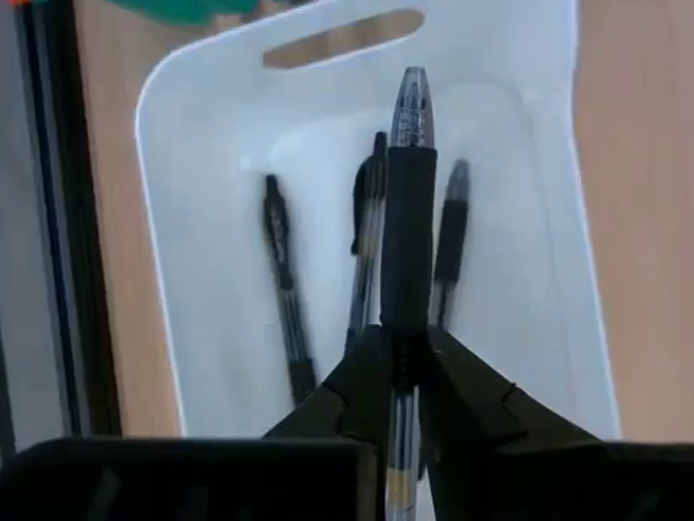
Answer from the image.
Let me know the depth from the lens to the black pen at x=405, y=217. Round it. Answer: 4 inches
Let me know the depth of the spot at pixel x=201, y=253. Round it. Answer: 7 inches
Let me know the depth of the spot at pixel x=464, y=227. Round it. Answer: 8 inches
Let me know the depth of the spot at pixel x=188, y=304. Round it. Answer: 7 inches
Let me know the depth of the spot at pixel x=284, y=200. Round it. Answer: 9 inches
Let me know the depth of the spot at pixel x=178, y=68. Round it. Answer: 6 inches
